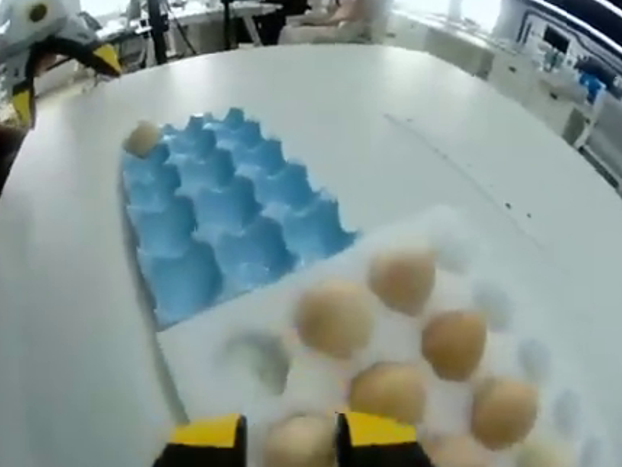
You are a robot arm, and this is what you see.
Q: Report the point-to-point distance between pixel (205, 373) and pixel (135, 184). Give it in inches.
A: 7 in
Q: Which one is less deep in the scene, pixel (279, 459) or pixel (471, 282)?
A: Pixel (279, 459)
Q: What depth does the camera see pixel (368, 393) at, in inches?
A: 5 in
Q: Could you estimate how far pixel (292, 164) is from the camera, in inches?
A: 10 in
